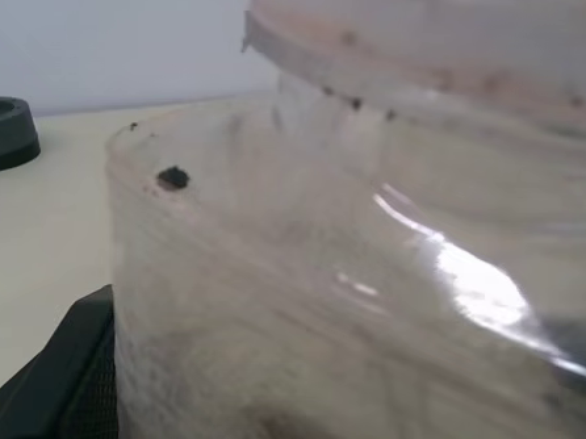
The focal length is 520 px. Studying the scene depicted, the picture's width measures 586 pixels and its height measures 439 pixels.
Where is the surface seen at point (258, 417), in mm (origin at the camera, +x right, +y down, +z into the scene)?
(-5, 28, 71)

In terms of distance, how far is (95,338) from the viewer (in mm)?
68

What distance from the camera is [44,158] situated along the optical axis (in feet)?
1.176

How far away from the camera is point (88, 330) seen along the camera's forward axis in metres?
0.070

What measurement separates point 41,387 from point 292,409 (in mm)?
36

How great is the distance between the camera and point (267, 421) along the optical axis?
70 millimetres

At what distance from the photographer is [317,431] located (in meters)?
0.083

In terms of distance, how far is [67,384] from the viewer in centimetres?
6.2

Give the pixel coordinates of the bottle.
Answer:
(438, 321)

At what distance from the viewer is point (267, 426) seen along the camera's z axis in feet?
0.229

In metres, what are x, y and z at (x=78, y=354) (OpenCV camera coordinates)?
(-0.028, 0.017, 0.066)

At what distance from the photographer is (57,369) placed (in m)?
0.064
